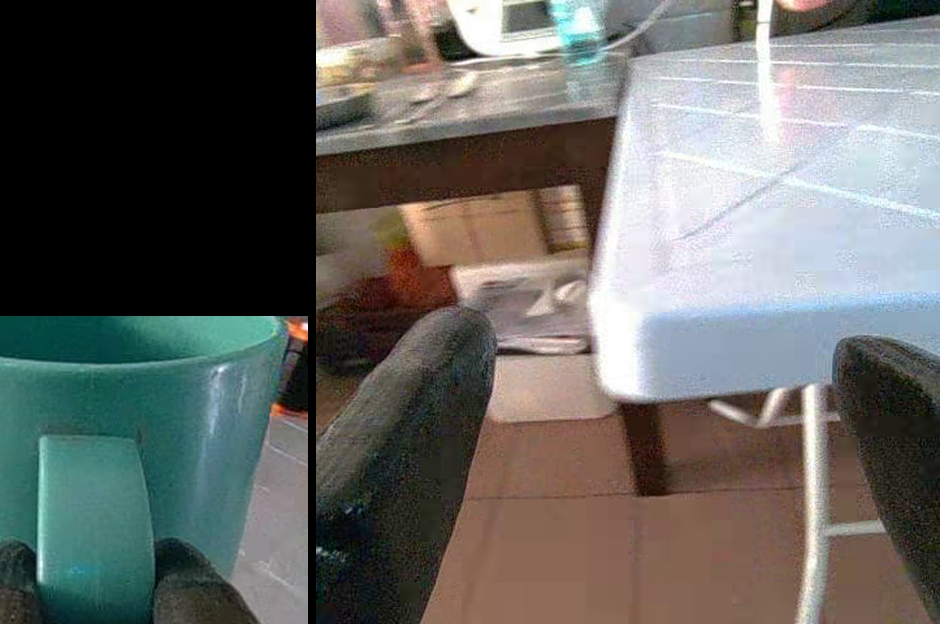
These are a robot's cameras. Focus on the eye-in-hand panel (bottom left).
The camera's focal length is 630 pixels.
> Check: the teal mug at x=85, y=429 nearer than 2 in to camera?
nope
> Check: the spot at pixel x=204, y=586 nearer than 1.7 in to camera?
nope
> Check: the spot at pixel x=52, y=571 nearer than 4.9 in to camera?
yep
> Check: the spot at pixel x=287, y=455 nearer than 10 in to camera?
nope
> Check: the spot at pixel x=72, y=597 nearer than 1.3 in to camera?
nope
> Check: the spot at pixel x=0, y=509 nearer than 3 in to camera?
nope
